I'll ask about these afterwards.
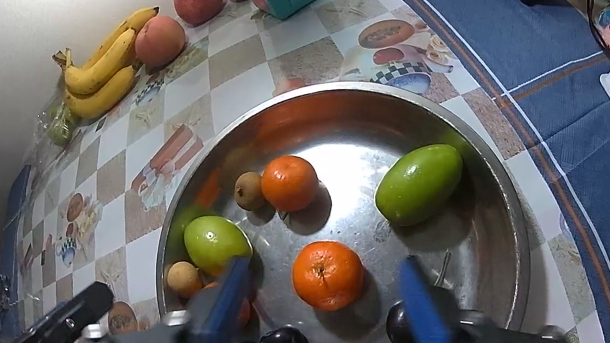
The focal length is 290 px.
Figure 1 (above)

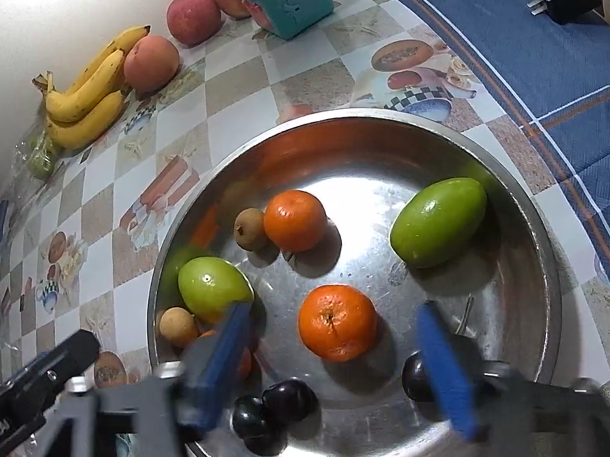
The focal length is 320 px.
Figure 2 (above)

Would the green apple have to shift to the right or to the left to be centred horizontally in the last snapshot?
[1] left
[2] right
[2] right
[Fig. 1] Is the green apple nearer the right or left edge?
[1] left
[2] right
[1] left
